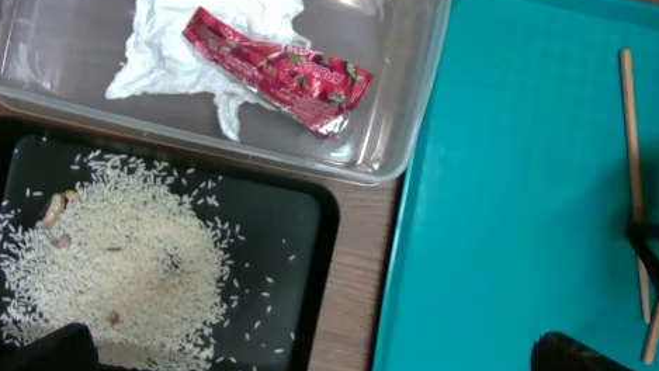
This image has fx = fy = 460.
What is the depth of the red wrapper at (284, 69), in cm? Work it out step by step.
Physical size ≈ 13.4 cm
Edges: (192, 16), (354, 109)
Apparent size = √((354 − 192)² + (109 − 16)²) = 187 px
Depth = focal length × physical size ÷ apparent size = 460 × 13.4 ÷ 187 = 33.0 cm
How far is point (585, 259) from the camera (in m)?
0.399
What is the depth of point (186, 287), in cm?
36.7
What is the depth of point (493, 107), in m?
0.391
